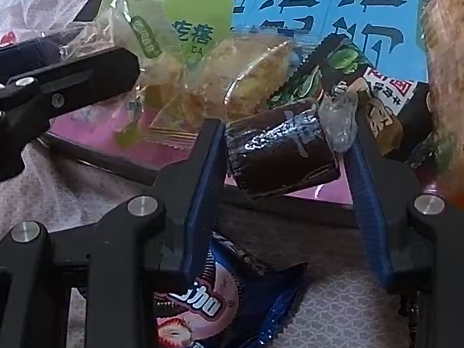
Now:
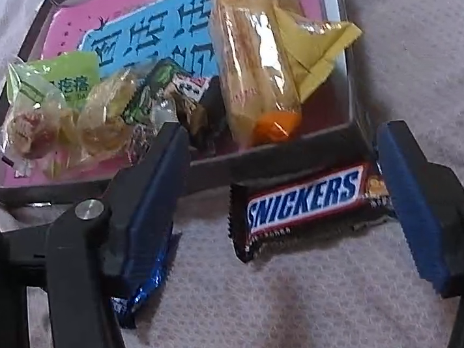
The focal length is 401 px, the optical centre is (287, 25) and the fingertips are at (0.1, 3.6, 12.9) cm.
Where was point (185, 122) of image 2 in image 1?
[369, 136]
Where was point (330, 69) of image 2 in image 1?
out of view
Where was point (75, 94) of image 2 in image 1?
[189, 44]
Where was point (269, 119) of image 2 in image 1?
out of view
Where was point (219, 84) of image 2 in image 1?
[428, 98]
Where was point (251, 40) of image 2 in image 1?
out of view
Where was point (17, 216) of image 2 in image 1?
[64, 173]
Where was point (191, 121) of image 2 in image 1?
[379, 138]
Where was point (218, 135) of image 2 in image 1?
[414, 168]
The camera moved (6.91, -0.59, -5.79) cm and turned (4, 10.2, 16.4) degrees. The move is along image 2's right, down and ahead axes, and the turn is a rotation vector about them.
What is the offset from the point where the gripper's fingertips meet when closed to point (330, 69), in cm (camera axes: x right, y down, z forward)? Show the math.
Same point in image 1: out of view, so can't triangulate
Depth by eye: about 16.8 cm
Right of the camera = (x - centre x) * depth / focal length = (330 - 287) * 16.8 / 401 = 1.8 cm
Down from the camera = (y - centre y) * depth / focal length = (69 - 25) * 16.8 / 401 = 1.8 cm
Offset = (right, down, depth) - fingertips = (1.8, 1.8, 16.8) - (0.1, 3.6, 12.9) = (1.7, -1.8, 3.9) cm
Would the fingertips close on that exact spot? no
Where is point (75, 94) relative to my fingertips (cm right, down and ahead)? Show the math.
Same point in image 1: (189, 44)
Lens distortion: too large to triangulate
Depth by eye: about 26.3 cm
Right of the camera: about -15.7 cm
Down from the camera: about 5.0 cm
Offset = (right, down, depth) - fingertips = (-15.7, 5.0, 26.3) - (0.1, 3.6, 12.9) = (-15.8, 1.4, 13.4) cm
Would the fingertips close on that exact spot? no
